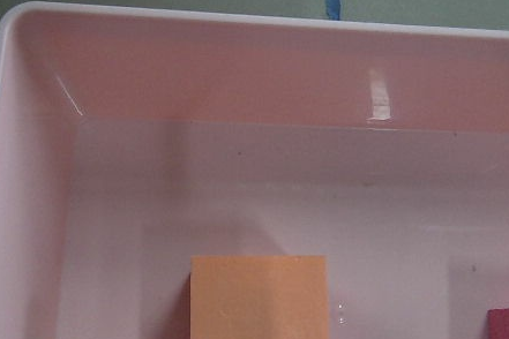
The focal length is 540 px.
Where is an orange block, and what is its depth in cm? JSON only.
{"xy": [260, 306], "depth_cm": 23.6}
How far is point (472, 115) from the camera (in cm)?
31.8
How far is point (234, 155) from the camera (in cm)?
31.8
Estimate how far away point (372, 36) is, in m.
0.239
